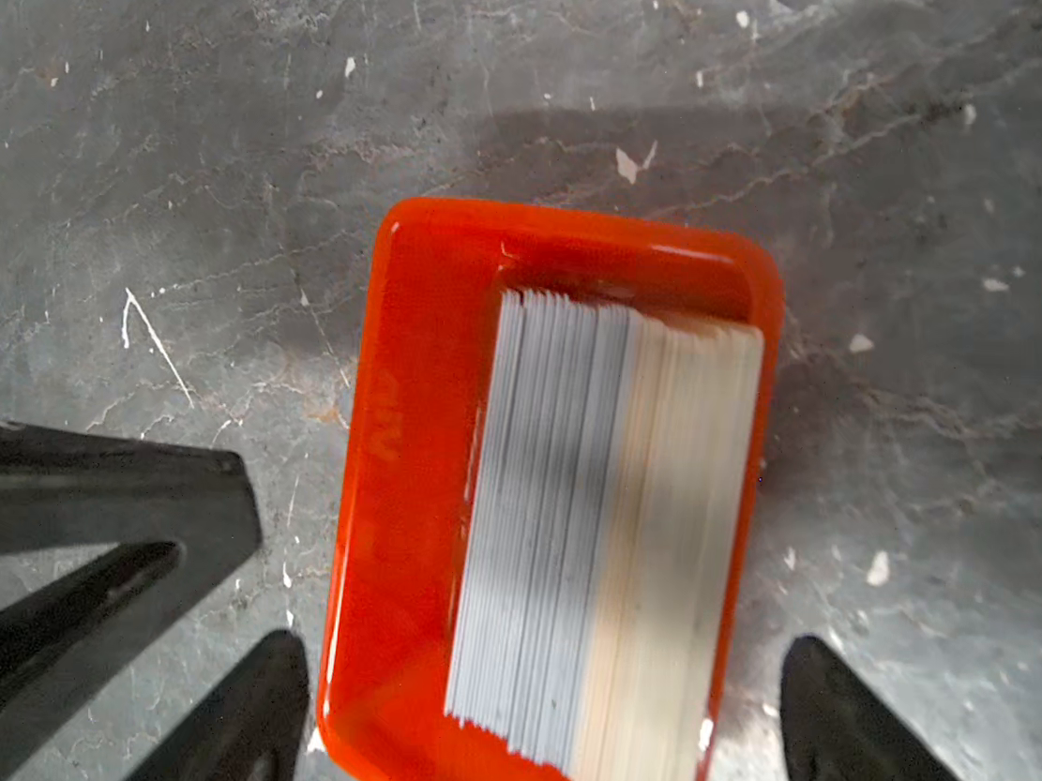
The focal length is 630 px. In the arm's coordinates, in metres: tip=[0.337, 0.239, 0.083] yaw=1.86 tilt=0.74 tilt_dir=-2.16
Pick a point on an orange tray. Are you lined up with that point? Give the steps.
Orange tray: at (461, 252)
Spot straight below the gripper: (610, 604)
Error right in the picture ~ -0.050 m
Error up in the picture ~ 0.068 m
Picture right, in the arm's axes = (cos(yaw), sin(yaw)) = (cos(1.86), sin(1.86)) = (-0.285, 0.958)
Picture up, in the arm's axes = (-sin(yaw), cos(yaw)) = (-0.958, -0.285)
Move = error right * picture right + error up * picture up = -0.050 * (-0.285, 0.958) + 0.068 * (-0.958, -0.285) = (-0.051, -0.067) m
Target = tip + move = (0.337, 0.239) + (-0.051, -0.067) = (0.286, 0.172) m
Length of the move = sqrt((-0.051)**2 + (-0.067)**2) = 0.084 m
Lined up (within 0.02 m)? 0.084 >= 0.02, so no
